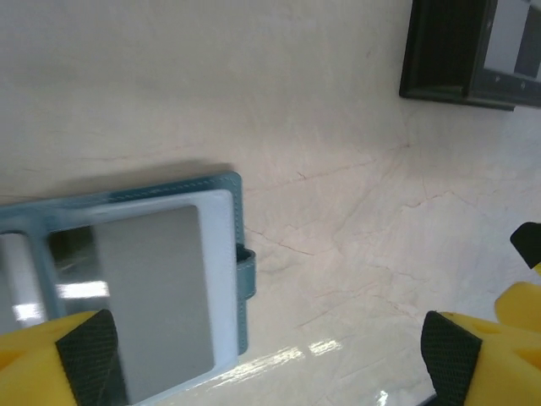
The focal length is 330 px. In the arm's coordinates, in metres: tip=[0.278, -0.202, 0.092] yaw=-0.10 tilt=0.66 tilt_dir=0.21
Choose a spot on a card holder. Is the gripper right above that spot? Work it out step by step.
Card holder: at (221, 254)
Spot straight below the gripper: (180, 256)
Error right in the picture ≈ 0.018 m
Error up in the picture ≈ -0.002 m
Picture right, in the arm's axes = (cos(yaw), sin(yaw)) = (cos(-0.10), sin(-0.10)) = (0.995, -0.100)
Picture up, in the arm's axes = (-sin(yaw), cos(yaw)) = (0.100, 0.995)
Move = error right * picture right + error up * picture up = 0.018 * (0.995, -0.100) + (-0.002) * (0.100, 0.995) = (0.018, -0.004) m
Goal = tip + move = (0.278, -0.202) + (0.018, -0.004) = (0.296, -0.206) m
Length of the move = sqrt(0.018^2 + (-0.004)^2) = 0.018 m
Lined up (within 0.02 m)? 0.018 < 0.02, so yes
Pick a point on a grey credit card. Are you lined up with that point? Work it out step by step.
Grey credit card: at (152, 296)
Spot straight below the gripper: (180, 256)
Error right in the picture ≈ -0.013 m
Error up in the picture ≈ -0.014 m
Picture right, in the arm's axes = (cos(yaw), sin(yaw)) = (cos(-0.10), sin(-0.10)) = (0.995, -0.100)
Picture up, in the arm's axes = (-sin(yaw), cos(yaw)) = (0.100, 0.995)
Move = error right * picture right + error up * picture up = -0.013 * (0.995, -0.100) + (-0.014) * (0.100, 0.995) = (-0.014, -0.013) m
Goal = tip + move = (0.278, -0.202) + (-0.014, -0.013) = (0.264, -0.215) m
Length of the move = sqrt((-0.014)^2 + (-0.013)^2) = 0.019 m
Lined up (within 0.02 m)? 0.019 < 0.02, so yes
